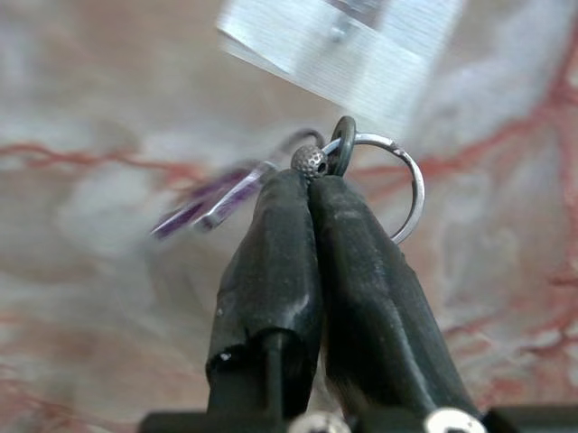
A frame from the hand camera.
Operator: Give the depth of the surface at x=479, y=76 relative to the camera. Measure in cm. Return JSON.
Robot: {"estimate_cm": 17.1}
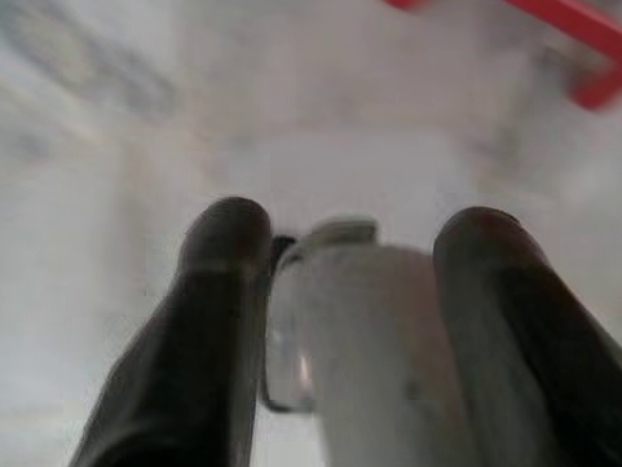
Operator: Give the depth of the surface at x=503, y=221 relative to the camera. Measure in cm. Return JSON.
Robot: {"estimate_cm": 9.3}
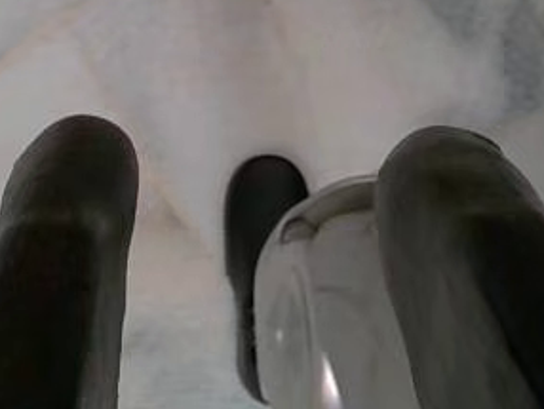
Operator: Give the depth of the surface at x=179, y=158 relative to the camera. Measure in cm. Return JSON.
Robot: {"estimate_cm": 62.6}
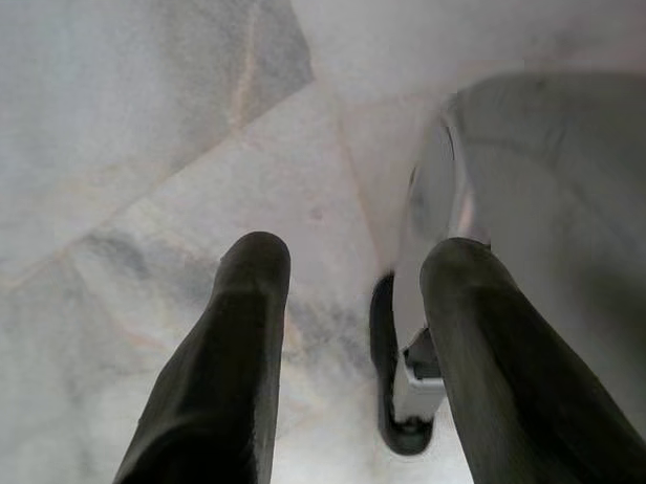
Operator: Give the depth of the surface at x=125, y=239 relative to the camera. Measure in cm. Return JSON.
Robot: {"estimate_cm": 51.8}
